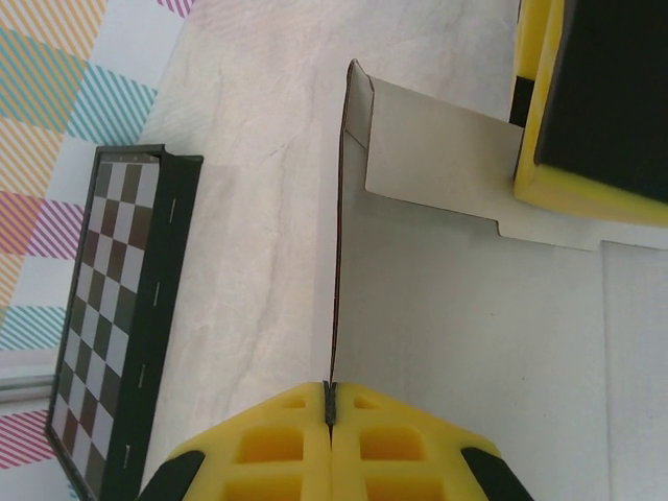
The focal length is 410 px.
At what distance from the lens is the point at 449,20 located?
9.16 inches

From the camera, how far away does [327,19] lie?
0.30 m

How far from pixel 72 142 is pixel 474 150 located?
499mm

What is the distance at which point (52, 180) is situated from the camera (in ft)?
1.59

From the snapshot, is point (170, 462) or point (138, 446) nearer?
point (170, 462)

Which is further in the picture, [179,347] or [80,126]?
[80,126]

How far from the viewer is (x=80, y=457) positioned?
413 mm

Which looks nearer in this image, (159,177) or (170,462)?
(170,462)

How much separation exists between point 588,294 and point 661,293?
0.98 inches

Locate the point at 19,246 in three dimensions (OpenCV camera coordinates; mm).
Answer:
(-389, -6, 511)

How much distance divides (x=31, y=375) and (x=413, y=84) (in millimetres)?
716

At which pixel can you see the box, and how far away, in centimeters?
[104,313], 41.6 centimeters

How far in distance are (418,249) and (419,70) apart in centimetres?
14.9

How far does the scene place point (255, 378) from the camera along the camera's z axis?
1.015 feet

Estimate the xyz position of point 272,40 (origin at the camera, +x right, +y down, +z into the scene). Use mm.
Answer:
(-47, -179, 345)

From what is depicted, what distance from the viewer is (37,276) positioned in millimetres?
546

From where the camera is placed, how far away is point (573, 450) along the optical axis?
6.23 inches

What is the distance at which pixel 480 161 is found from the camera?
0.12m
